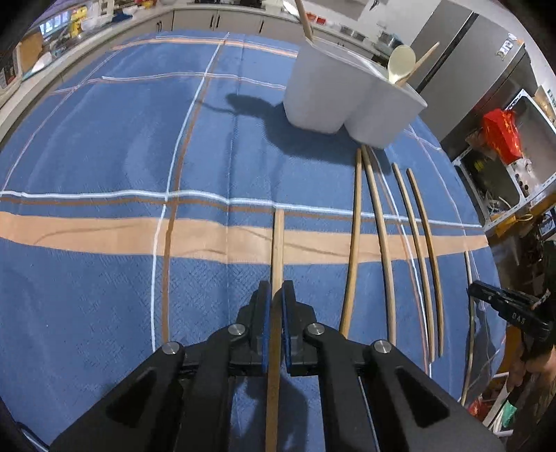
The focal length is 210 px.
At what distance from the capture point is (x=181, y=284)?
11.3 cm

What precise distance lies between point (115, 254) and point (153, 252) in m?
0.028

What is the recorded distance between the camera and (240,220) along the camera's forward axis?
143mm

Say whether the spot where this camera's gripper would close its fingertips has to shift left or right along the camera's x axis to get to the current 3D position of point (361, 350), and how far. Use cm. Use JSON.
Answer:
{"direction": "right", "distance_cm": 3.3}

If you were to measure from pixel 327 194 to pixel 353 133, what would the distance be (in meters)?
0.110

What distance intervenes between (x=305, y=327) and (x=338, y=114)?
20.3 cm

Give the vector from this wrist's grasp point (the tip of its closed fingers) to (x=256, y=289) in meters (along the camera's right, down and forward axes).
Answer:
(-0.012, 0.000, -0.004)

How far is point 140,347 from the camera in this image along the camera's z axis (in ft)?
0.292

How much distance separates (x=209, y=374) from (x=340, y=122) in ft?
0.796

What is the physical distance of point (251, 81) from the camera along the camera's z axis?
23.5 centimetres

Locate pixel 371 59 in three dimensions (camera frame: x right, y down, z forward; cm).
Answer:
(101.1, -183.5, 155.8)

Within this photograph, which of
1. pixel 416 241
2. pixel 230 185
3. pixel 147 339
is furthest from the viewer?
pixel 416 241

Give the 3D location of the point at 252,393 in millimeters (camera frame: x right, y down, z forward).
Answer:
(-14, 93, 97)

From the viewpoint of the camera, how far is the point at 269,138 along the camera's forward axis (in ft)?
0.617

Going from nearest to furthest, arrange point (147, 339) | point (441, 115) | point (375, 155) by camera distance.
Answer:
point (147, 339) → point (375, 155) → point (441, 115)

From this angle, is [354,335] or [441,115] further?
[441,115]

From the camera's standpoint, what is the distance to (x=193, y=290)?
0.114 meters

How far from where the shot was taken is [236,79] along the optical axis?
0.752ft

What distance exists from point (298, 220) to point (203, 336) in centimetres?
10.3

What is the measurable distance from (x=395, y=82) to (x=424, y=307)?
266 millimetres

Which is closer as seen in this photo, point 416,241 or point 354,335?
point 354,335

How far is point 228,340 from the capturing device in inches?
2.86

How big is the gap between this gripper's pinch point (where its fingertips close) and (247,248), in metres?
0.031

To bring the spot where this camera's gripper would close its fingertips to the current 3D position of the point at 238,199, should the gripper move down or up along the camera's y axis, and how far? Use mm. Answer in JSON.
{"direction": "up", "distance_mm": 58}

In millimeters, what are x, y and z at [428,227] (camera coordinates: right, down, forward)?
(177, -5, 203)

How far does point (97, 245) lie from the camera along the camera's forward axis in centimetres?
10.3

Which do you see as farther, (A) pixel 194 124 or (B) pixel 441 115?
(B) pixel 441 115
